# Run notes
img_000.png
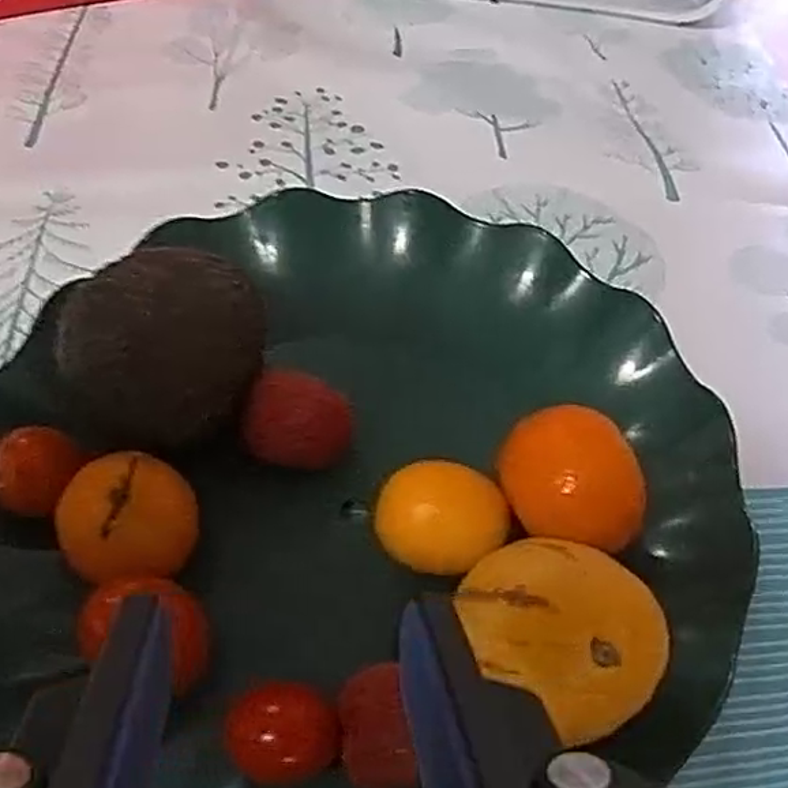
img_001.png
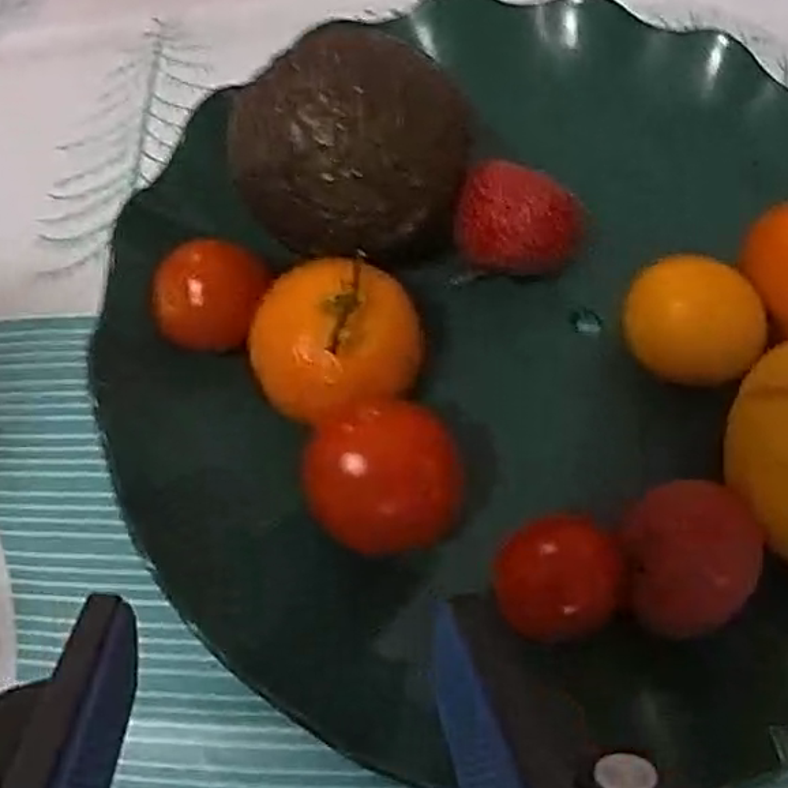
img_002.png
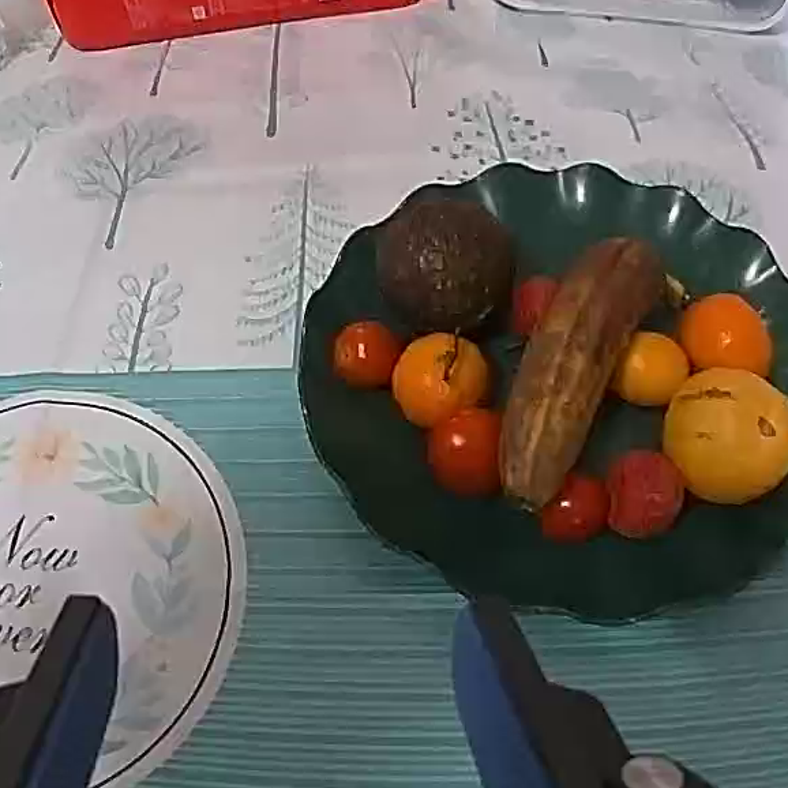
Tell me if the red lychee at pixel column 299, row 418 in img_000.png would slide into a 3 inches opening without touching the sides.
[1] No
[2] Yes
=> [2] Yes
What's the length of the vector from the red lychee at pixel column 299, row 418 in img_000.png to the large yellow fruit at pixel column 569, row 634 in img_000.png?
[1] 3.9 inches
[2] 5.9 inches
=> [1] 3.9 inches
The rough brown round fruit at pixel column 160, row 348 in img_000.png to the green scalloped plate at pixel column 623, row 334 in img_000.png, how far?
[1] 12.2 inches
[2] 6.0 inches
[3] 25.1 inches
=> [2] 6.0 inches
